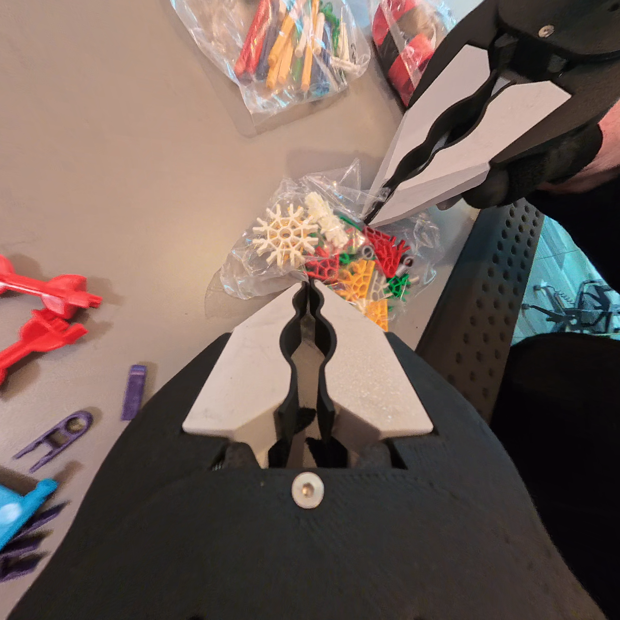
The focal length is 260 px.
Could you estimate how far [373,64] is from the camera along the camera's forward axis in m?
0.250

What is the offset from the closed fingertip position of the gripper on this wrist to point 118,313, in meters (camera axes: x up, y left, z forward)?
(-0.017, 0.092, -0.028)

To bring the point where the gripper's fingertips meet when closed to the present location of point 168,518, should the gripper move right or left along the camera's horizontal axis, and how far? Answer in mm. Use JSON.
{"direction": "left", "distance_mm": 25}

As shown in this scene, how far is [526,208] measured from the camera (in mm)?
337

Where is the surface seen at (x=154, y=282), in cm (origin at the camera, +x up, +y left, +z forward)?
(1.4, 8.0, 13.3)

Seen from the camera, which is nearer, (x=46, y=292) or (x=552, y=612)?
(x=552, y=612)

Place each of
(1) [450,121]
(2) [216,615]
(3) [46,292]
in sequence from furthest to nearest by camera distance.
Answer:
(1) [450,121] > (3) [46,292] > (2) [216,615]

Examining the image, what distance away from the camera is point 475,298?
0.809 feet

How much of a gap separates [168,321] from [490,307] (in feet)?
0.917

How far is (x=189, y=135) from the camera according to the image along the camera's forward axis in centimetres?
15.2

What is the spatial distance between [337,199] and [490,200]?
0.298ft

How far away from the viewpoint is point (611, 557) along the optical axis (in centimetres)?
13.8

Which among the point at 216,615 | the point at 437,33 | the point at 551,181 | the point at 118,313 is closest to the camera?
the point at 216,615

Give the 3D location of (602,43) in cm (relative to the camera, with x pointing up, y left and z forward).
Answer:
(11.6, -12.7, 11.3)

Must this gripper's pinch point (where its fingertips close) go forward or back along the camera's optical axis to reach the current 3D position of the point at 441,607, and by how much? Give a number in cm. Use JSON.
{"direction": "back", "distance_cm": 11.5}

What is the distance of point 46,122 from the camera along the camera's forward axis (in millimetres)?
120

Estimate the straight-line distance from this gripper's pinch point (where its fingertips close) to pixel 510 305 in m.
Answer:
0.250

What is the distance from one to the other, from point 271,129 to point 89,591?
0.220 meters

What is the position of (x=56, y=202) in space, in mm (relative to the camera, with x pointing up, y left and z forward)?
(49, 115, 118)

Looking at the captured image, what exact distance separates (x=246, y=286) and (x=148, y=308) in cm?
5.0

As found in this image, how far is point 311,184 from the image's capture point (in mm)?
157

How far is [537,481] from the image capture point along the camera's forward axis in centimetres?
17.9

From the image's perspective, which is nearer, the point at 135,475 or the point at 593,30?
the point at 135,475

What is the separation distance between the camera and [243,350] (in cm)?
8.7

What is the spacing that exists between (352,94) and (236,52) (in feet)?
0.343

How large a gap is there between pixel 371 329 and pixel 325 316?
18 millimetres

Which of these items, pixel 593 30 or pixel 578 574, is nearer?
pixel 593 30
